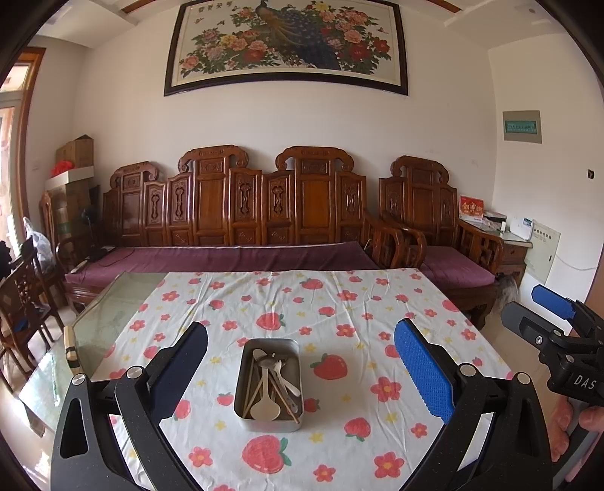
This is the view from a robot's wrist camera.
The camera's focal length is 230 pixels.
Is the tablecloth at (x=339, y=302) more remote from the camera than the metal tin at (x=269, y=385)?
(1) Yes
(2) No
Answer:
1
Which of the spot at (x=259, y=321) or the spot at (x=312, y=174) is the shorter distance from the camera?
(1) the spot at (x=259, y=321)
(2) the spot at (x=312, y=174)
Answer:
1
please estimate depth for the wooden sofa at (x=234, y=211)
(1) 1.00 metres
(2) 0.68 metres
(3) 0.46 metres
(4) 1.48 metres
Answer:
4
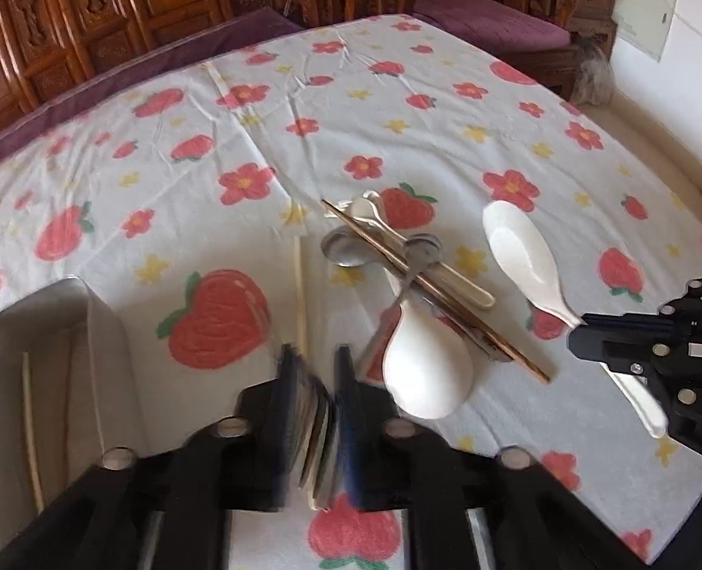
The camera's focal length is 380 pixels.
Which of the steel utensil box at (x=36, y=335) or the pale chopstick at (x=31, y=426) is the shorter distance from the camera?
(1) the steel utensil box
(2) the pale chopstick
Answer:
2
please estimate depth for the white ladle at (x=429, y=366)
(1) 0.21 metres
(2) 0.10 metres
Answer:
1
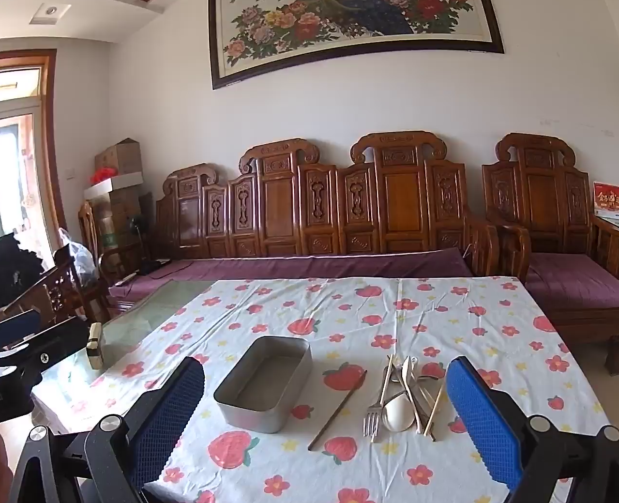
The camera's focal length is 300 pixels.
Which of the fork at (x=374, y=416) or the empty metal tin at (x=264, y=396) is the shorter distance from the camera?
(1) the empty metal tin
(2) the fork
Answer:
2
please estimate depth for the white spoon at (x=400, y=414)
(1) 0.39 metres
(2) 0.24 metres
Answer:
1
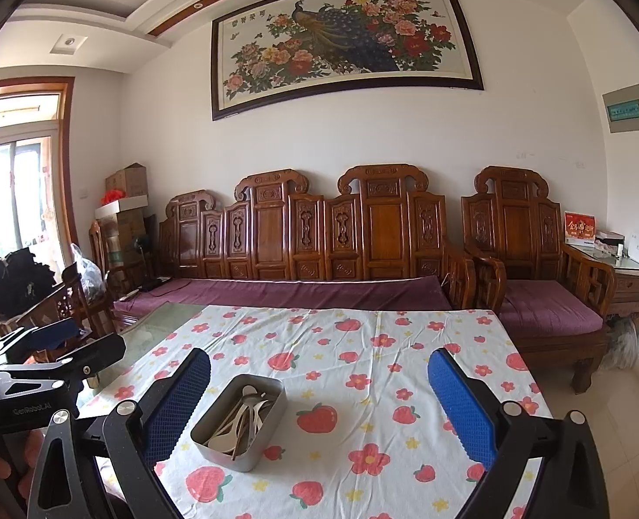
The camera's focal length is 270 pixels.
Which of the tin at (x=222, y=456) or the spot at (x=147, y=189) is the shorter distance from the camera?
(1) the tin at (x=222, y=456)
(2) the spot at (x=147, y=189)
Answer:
1
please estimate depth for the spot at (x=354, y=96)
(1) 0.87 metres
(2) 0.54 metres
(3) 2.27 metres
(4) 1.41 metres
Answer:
4
